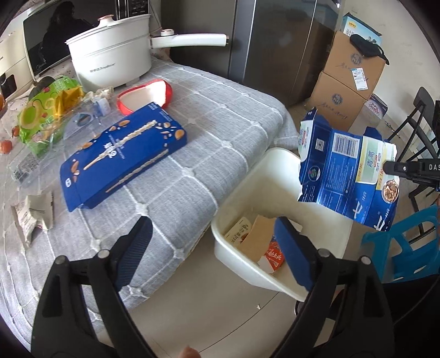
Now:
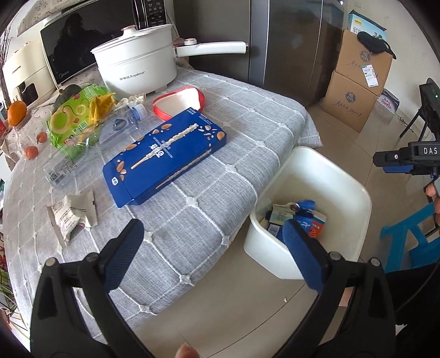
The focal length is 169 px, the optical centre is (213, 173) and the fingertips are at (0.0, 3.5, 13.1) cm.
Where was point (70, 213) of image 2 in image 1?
[28, 215]
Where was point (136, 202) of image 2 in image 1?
[87, 206]
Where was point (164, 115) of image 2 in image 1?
[126, 110]
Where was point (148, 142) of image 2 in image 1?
[103, 140]
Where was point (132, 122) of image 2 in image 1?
[97, 117]
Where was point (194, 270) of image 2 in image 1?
[145, 283]
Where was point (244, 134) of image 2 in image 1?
[210, 133]
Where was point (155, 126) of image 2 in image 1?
[114, 123]
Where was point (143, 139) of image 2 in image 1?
[100, 137]
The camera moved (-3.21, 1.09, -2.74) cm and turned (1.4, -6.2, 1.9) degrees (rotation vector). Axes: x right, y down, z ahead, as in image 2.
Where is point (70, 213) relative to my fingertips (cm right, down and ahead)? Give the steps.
In image 1: (28, 215)
Lens distortion: too large to triangulate
Estimated depth ≈ 16.3 cm
Right of the camera ≈ -19.4 cm
Down from the camera ≈ 5.5 cm
From the fingertips = (right, down, depth) - fingertips = (-19.4, 5.5, 16.3) - (0.0, 3.5, 13.1) = (-19.4, 2.0, 3.2) cm
If I closed now, would that point be between the fingertips? no
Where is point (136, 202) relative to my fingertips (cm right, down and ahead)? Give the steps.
In image 1: (87, 206)
Lens distortion: too large to triangulate
Estimated depth ≈ 19.8 cm
Right of the camera ≈ -9.7 cm
Down from the camera ≈ 3.7 cm
From the fingertips = (right, down, depth) - fingertips = (-9.7, 3.7, 19.8) - (0.0, 3.5, 13.1) = (-9.7, 0.2, 6.7) cm
If I closed now, would that point be between the fingertips? no
